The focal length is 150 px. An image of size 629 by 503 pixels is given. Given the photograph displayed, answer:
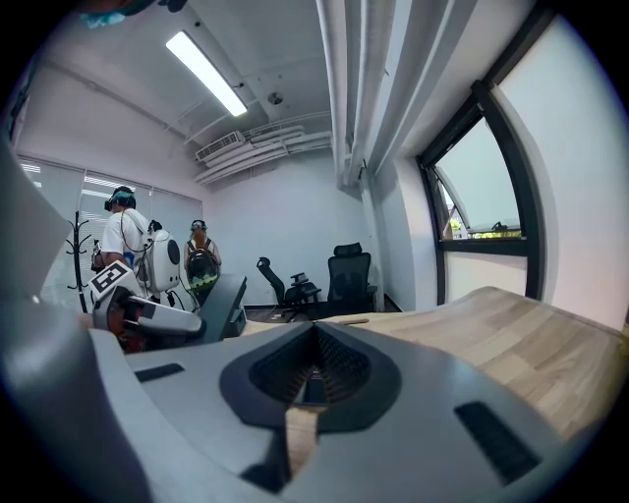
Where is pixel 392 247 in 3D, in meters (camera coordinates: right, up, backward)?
(0.963, 0.028, -1.677)

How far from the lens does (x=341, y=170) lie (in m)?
1.707

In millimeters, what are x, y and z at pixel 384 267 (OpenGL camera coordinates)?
(1068, -275, -2085)

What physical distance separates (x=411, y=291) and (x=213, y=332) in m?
1.553

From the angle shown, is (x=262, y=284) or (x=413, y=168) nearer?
(x=413, y=168)

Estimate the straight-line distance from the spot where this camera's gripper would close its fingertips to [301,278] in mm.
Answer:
2292

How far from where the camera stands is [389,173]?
1.337 m

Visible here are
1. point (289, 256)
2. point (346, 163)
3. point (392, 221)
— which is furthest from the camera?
point (289, 256)

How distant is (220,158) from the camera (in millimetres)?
2001

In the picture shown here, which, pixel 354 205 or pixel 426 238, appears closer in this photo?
pixel 426 238

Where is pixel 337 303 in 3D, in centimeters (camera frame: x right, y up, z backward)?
(25.9, -57.8, -152.8)

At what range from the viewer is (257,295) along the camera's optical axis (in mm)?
2526

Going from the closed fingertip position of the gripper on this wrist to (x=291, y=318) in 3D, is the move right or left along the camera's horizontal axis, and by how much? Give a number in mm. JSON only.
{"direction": "left", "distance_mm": 299}

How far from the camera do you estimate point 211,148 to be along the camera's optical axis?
5.884ft

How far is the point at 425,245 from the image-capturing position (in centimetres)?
112.6

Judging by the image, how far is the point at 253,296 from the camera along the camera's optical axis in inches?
99.93

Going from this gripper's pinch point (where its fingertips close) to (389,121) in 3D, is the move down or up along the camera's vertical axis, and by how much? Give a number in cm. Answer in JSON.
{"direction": "up", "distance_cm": 112.6}

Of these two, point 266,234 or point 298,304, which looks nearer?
point 298,304

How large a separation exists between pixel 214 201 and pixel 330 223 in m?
2.385

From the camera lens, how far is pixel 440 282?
3.544 ft

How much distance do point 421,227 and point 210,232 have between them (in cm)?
338.8

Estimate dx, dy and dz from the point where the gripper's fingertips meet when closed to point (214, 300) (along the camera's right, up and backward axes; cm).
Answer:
(-12.4, -1.4, -6.3)

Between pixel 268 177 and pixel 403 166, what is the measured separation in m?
2.162

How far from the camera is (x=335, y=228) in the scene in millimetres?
2282

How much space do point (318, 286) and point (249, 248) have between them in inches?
54.93

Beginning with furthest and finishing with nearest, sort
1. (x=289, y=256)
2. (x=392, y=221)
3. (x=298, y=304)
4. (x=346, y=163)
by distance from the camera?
(x=289, y=256), (x=298, y=304), (x=346, y=163), (x=392, y=221)

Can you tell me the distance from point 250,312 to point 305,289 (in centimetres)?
123.9
